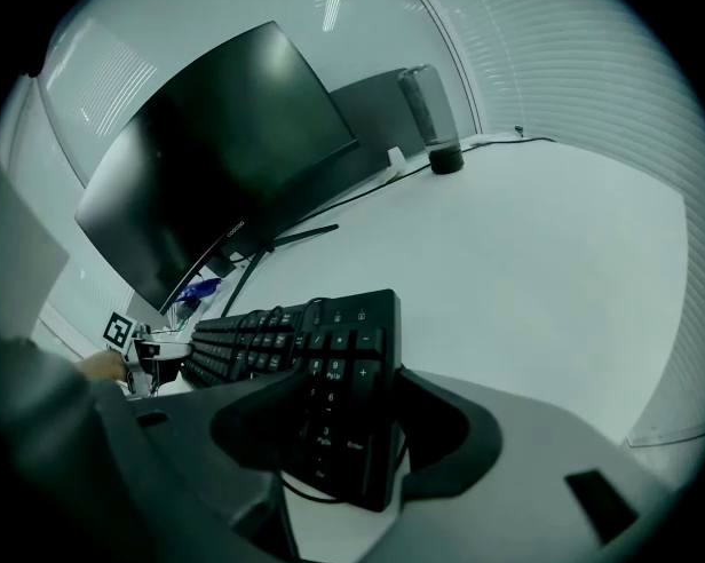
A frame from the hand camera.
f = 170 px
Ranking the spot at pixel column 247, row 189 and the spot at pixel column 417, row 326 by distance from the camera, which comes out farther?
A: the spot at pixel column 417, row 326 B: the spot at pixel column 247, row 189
B
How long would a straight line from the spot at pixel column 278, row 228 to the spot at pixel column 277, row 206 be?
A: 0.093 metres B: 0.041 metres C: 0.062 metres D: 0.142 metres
C
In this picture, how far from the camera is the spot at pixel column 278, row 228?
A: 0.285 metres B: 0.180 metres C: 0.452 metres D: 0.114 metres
C
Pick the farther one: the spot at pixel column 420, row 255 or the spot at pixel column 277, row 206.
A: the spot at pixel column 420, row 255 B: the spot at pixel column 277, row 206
B
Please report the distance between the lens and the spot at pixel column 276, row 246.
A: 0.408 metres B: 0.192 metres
A
